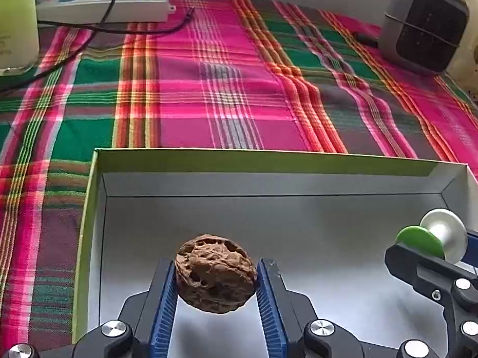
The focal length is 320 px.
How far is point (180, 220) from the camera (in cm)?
15.6
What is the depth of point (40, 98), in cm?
19.9
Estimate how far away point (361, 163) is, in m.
0.16
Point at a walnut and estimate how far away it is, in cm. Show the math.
Pixel: (214, 270)
Opposite edges: (176, 273), (255, 273)
Apparent size = 255 - 176 = 79 px
Real size ≈ 2.7 cm
Depth = focal length * real size / apparent size = 320 * 2.7 / 79 = 10.9 cm
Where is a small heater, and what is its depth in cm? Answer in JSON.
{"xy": [425, 18], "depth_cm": 28.1}
